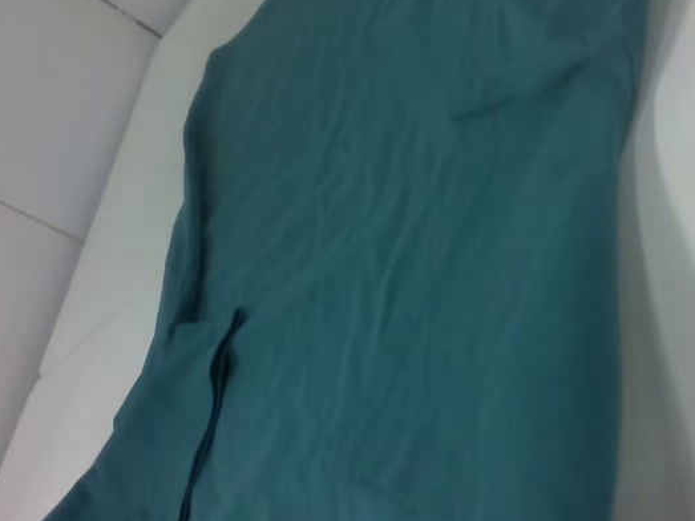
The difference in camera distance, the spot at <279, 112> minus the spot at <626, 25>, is 32.2 cm.
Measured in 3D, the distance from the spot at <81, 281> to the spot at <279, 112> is 45.6 cm.
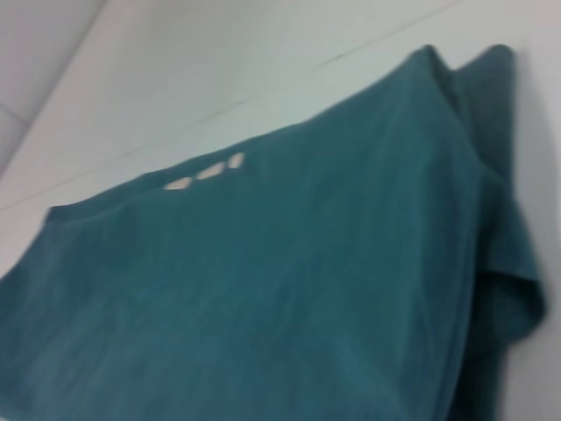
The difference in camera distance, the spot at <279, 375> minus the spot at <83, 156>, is -44.2 cm.
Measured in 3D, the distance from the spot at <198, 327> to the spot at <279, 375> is 8.4 cm.
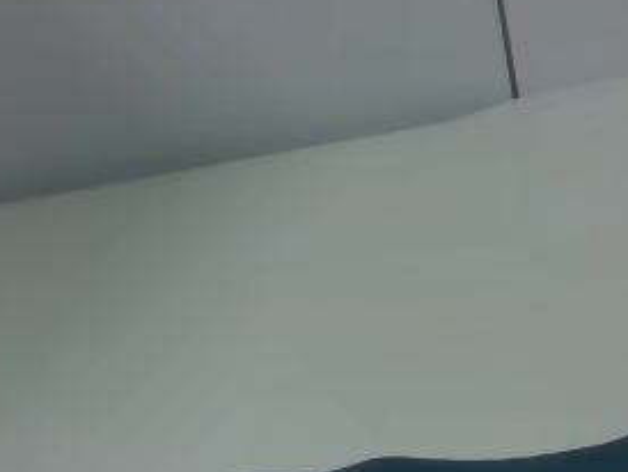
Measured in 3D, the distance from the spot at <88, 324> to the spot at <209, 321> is 7.2 cm.
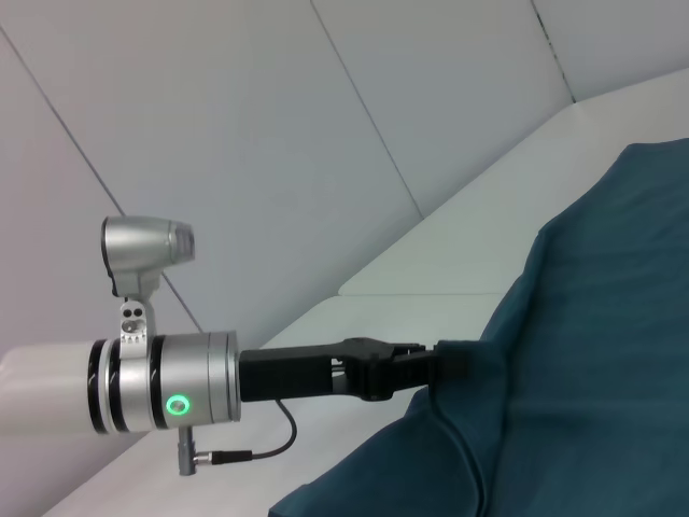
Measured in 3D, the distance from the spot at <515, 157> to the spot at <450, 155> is 10.2 cm.
